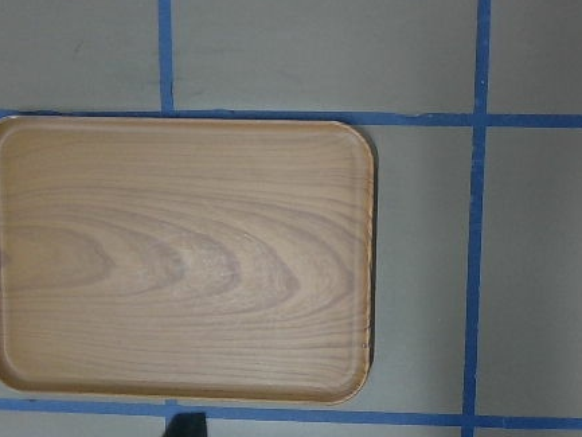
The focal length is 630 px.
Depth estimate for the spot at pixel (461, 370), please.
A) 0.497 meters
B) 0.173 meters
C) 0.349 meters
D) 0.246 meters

A

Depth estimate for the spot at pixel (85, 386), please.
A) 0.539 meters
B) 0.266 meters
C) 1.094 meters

A

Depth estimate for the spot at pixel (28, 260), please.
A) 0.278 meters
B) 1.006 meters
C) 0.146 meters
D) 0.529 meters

D

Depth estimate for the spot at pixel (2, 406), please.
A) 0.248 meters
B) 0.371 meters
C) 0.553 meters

C

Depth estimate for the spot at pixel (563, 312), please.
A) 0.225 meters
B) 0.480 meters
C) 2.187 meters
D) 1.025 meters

B

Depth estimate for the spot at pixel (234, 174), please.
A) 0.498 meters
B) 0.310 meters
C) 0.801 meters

A

